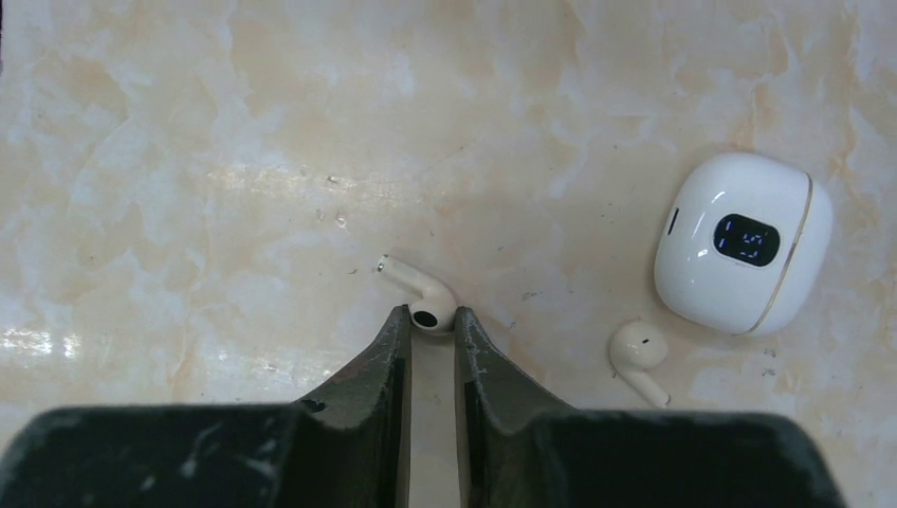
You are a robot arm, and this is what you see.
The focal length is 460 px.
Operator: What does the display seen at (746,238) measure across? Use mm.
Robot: I'd estimate 12 millimeters.
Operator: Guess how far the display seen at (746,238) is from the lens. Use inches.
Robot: The camera is 5.1 inches from the display seen at (746,238).
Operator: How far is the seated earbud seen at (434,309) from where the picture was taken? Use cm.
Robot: About 14.4 centimeters.
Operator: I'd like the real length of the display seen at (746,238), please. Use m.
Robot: Around 0.018 meters, longest side.
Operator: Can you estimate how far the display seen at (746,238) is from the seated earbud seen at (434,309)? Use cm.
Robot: 9.3 centimeters or so.
